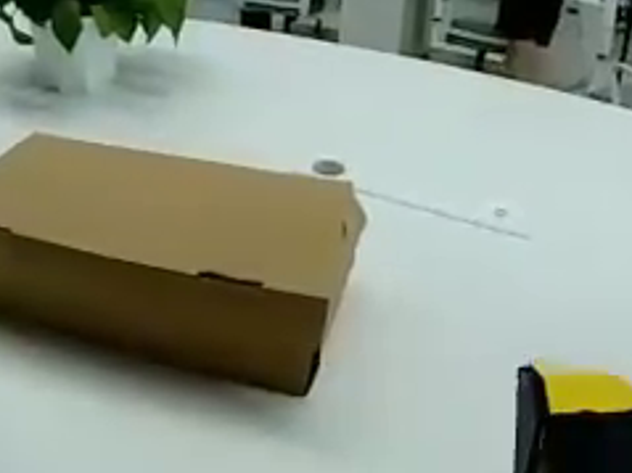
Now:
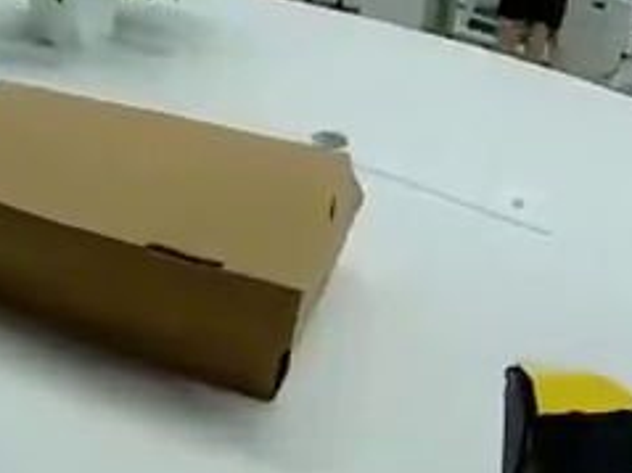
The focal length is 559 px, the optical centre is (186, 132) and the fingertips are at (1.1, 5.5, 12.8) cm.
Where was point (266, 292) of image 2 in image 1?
[300, 303]
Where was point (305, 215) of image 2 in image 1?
[320, 238]
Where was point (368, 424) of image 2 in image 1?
[386, 411]
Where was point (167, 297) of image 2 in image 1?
[208, 315]
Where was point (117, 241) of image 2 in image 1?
[171, 272]
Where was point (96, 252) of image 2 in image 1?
[144, 281]
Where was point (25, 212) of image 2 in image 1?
[87, 253]
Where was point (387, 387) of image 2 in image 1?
[400, 380]
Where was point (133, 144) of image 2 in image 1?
[167, 187]
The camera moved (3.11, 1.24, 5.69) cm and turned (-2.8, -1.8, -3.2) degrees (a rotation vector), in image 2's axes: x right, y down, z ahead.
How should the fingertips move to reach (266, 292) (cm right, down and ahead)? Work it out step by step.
Match in image 1: (300, 303)
Lens distortion: small
Without the rotation = (300, 303) rotated by (2.8, 1.8, 3.2) degrees = (308, 281)
Shift in x = 308 - 266 = 42 px
Pixels from centre = 308 - 186 = 122 px
Depth = (focal length × move right - pixels from centre × move ahead) / shift = (559 × 3.11 - 122 × 5.69) / 42 = (1738.49 - 694.18) / 42 = 1044.31 / 42 = 24.9 cm
Right of the camera ≈ 3.7 cm
Down from the camera ≈ 7.4 cm
Offset = (right, down, depth) - fingertips = (3.7, 7.4, 24.9) - (1.1, 5.5, 12.8) = (2.6, 1.9, 12.1) cm
Between the fingers? no
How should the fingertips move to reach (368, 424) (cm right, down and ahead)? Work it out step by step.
Match in image 1: (386, 411)
Lens distortion: too large to triangulate
Estimated depth ≈ 27.1 cm
Right of the camera ≈ 10.3 cm
Down from the camera ≈ 16.4 cm
Offset = (right, down, depth) - fingertips = (10.3, 16.4, 27.1) - (1.1, 5.5, 12.8) = (9.2, 10.9, 14.3) cm
Between the fingers? no
